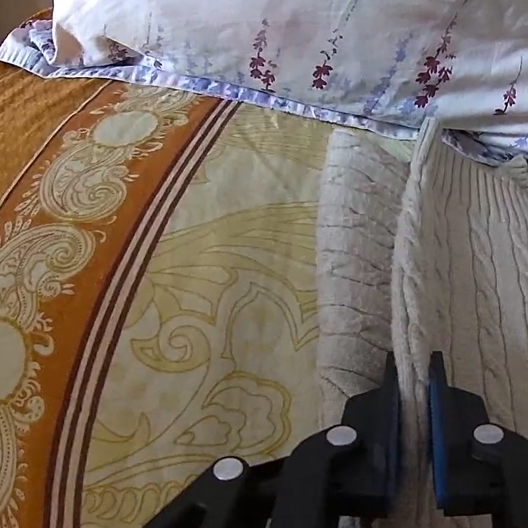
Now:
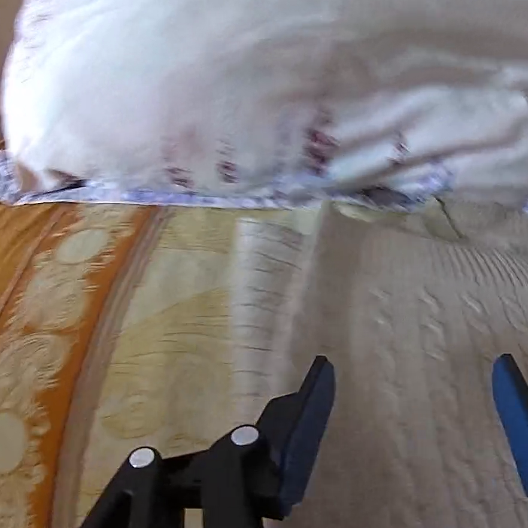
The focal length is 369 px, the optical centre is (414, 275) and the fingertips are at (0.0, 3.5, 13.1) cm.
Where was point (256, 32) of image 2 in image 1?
out of view
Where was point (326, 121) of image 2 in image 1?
[447, 52]
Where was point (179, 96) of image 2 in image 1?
out of view
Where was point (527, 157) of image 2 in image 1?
out of view
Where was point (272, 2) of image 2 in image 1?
out of view
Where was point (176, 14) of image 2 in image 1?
out of view
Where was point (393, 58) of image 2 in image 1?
out of view
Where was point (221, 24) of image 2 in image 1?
out of view
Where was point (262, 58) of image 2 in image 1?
out of view
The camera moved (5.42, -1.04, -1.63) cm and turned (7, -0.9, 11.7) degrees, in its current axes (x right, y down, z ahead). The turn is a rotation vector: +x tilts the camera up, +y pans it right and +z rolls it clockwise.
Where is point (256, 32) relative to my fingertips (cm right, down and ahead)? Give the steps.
Match in image 1: out of view, so can't triangulate
Depth by eye ≈ 16.2 cm
Right of the camera ≈ -9.0 cm
Down from the camera ≈ -13.8 cm
From the fingertips = (right, down, depth) - fingertips = (-9.0, -13.8, 16.2) - (0.0, 3.5, 13.1) = (-9.0, -17.3, 3.1) cm
Is that point where the fingertips would close? no
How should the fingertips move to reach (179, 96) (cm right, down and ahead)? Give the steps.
Match in image 1: out of view, so can't triangulate
Depth by eye ≈ 16.8 cm
Right of the camera ≈ -14.1 cm
Down from the camera ≈ -10.7 cm
From the fingertips = (right, down, depth) - fingertips = (-14.1, -10.7, 16.8) - (0.0, 3.5, 13.1) = (-14.1, -14.2, 3.7) cm
Is that point where the fingertips would close? no
